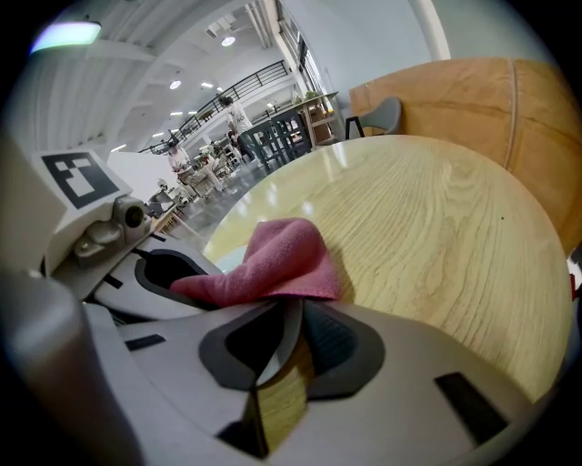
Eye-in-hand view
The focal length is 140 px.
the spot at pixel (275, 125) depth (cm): 193
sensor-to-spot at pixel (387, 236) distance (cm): 12
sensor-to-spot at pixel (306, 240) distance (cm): 11
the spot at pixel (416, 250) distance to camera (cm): 9
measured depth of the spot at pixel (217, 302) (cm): 8
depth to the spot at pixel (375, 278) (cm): 10
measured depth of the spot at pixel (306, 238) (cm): 11
